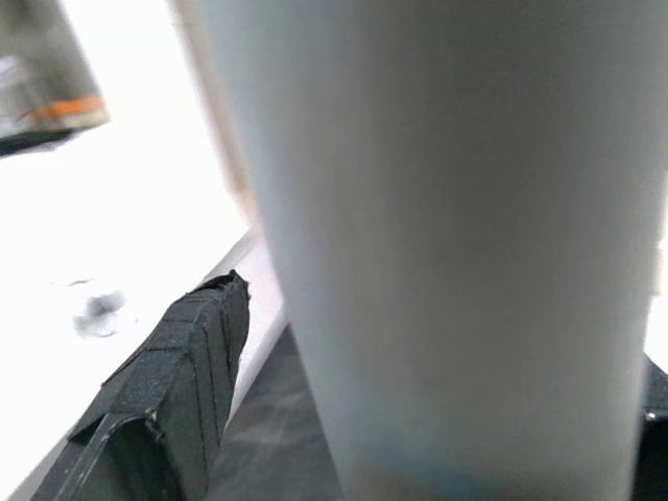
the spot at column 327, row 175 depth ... 54 millimeters
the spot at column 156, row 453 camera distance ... 61 millimeters
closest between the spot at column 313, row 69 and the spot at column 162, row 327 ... The spot at column 313, row 69
